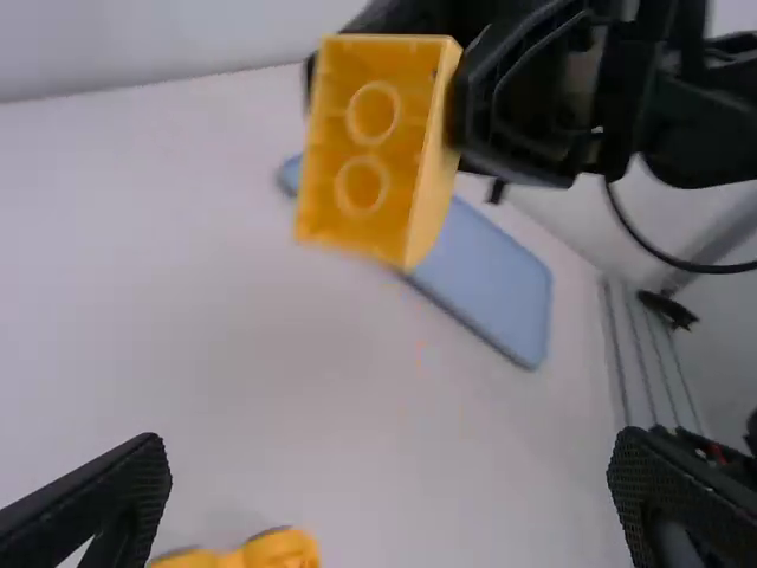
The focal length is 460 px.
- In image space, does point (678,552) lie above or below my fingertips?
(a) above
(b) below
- (b) below
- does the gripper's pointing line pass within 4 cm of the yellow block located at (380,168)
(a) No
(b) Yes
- (a) No
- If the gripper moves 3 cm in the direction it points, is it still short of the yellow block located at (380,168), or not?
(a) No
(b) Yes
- (a) No
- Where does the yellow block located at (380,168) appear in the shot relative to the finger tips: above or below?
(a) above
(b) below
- (a) above
